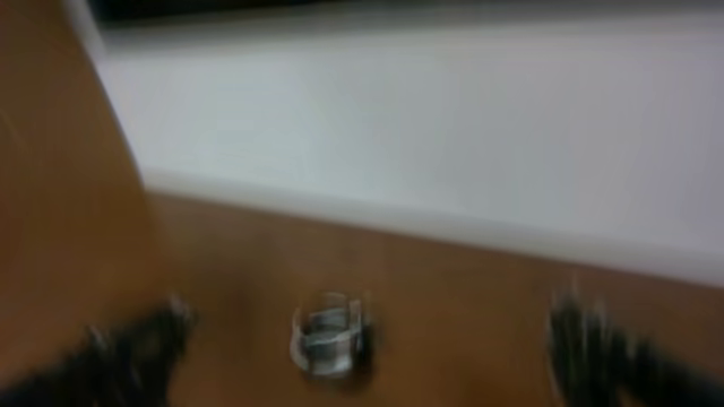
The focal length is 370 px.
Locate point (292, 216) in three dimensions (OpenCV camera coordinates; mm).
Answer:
(-140, 31, 777)

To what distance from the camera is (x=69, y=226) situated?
853mm

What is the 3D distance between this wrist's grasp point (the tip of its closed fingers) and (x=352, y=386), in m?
0.40

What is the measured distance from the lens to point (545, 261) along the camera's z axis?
0.58 metres

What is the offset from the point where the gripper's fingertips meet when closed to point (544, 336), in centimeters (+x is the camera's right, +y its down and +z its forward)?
(24.1, 13.9, 37.7)

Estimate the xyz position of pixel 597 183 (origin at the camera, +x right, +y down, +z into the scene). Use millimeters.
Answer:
(380, -29, 578)

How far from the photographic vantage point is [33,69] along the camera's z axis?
804mm

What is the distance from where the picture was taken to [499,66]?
0.55 metres

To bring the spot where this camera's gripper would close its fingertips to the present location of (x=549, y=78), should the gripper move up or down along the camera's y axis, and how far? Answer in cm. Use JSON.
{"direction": "up", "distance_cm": 21.3}

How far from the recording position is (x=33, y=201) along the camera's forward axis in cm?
83.7

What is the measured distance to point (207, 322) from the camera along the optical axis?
55.9 cm

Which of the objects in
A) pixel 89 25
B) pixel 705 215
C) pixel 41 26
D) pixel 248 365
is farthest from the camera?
pixel 89 25

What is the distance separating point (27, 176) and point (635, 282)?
3.933 ft

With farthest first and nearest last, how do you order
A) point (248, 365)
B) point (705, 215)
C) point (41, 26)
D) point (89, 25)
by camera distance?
point (89, 25) → point (41, 26) → point (705, 215) → point (248, 365)

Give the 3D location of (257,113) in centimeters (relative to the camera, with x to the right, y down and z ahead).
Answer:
(-21.6, -18.8, 78.2)

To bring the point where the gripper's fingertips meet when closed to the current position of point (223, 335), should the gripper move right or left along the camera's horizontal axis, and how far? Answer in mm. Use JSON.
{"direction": "left", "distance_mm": 198}

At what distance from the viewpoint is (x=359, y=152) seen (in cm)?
73.0

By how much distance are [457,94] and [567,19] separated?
174mm

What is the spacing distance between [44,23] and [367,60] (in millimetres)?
755

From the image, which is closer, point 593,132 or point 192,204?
point 593,132

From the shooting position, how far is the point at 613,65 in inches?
19.21

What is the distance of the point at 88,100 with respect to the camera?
91.1 centimetres

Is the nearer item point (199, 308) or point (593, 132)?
point (593, 132)

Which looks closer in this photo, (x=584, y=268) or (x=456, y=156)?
(x=584, y=268)

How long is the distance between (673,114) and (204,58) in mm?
815

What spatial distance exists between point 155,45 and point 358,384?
31.84 inches

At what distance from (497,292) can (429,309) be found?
105mm
